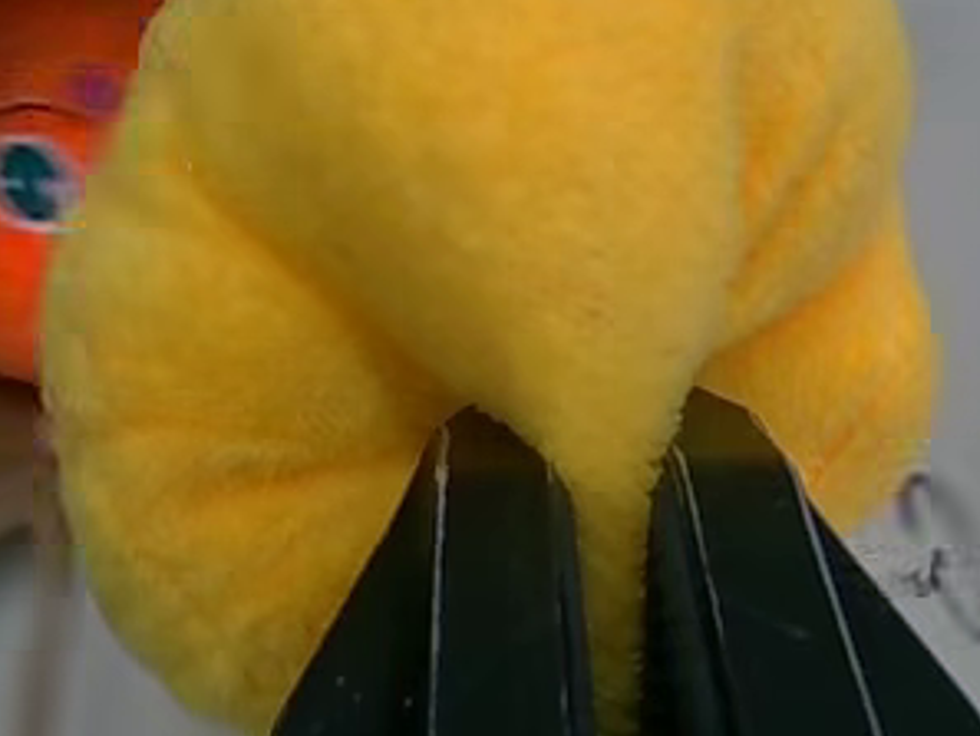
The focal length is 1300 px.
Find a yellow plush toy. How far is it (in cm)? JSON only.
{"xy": [519, 113], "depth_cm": 8.3}
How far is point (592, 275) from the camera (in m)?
0.081
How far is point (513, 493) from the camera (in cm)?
7.6
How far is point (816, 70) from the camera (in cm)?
9.7
